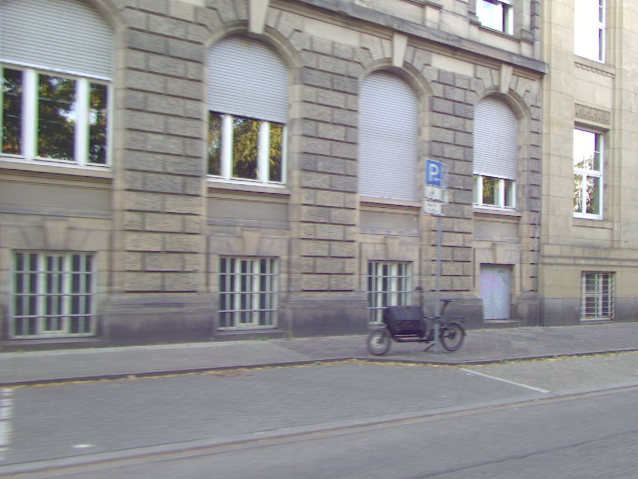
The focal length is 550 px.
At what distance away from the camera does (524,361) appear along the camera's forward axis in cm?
941

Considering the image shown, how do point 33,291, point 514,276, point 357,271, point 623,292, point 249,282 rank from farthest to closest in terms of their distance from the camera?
point 623,292
point 514,276
point 249,282
point 357,271
point 33,291

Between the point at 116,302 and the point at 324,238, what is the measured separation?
4381 mm

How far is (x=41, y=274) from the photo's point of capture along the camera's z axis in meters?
9.36

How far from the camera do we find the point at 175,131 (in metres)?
10.3

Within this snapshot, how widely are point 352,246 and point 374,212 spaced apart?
116 centimetres

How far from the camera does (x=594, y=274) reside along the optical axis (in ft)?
53.7

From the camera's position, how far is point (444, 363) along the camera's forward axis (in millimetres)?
8953

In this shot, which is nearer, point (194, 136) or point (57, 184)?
point (57, 184)

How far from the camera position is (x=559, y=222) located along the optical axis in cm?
1542

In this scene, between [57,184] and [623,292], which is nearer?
[57,184]

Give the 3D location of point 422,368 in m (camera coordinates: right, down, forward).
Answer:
(1.62, 1.95, 8.55)

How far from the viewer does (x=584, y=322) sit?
15.2m

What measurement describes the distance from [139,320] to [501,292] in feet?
31.5

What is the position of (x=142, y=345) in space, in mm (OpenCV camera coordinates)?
(-3045, 1765, 9484)

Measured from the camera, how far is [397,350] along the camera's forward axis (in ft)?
31.5

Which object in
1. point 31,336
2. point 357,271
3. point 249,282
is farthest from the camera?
point 249,282

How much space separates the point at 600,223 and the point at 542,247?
9.66 feet

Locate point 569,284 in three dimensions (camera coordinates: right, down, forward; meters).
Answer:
(7.05, 1.22, 15.35)

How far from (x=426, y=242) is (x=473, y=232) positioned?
1.78m

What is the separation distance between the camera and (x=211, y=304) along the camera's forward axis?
34.1 feet

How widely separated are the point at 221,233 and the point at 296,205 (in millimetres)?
1709

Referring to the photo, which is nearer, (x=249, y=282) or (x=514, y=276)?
(x=249, y=282)
